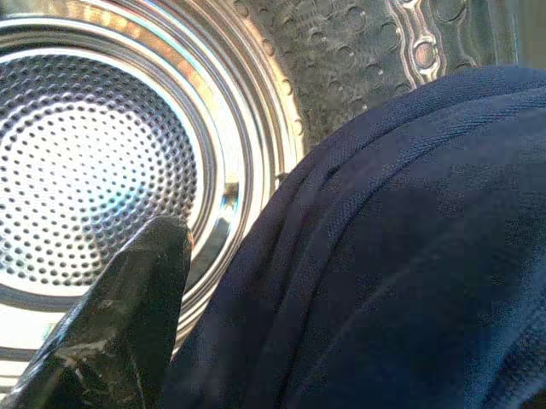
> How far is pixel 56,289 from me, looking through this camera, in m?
about 0.44 metres
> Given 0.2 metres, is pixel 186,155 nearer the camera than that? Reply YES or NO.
NO
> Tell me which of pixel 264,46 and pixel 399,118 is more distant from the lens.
pixel 264,46
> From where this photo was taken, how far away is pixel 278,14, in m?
about 0.42 metres
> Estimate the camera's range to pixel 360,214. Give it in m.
about 0.08 metres
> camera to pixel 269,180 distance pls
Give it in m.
about 0.54 metres
